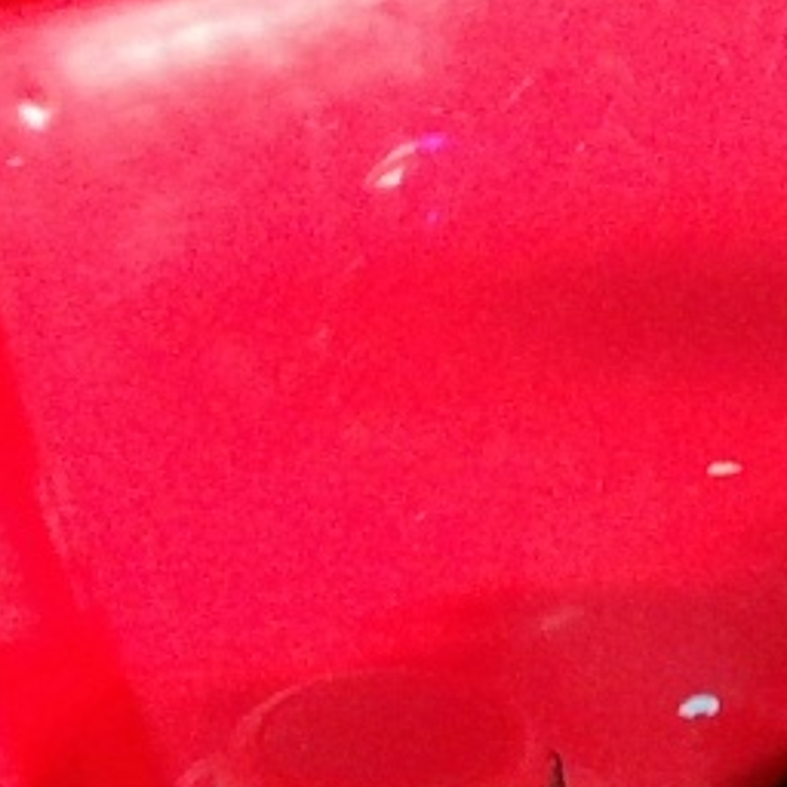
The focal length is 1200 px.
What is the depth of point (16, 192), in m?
0.184
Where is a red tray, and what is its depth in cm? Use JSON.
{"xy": [640, 201], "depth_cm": 18.5}
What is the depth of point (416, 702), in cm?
14.5
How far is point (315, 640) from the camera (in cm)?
20.5
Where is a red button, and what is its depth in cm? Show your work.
Position in the image: (376, 779)
Endpoints: (216, 780), (548, 780)
Apparent span = 548 - 216 = 332 px
Real span ~ 3.7 cm
Distance = focal length * real span / apparent span = 1200 * 3.7 / 332 = 13.4 cm
